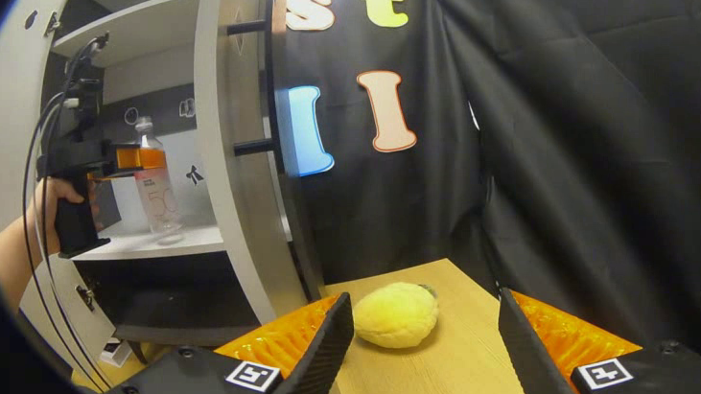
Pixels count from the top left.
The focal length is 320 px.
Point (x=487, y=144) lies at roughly 93.3cm from the camera.
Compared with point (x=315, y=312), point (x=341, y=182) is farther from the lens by 79.6cm.
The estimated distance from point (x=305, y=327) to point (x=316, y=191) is 79.7cm.
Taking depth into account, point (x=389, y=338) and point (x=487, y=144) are 75.9cm apart.
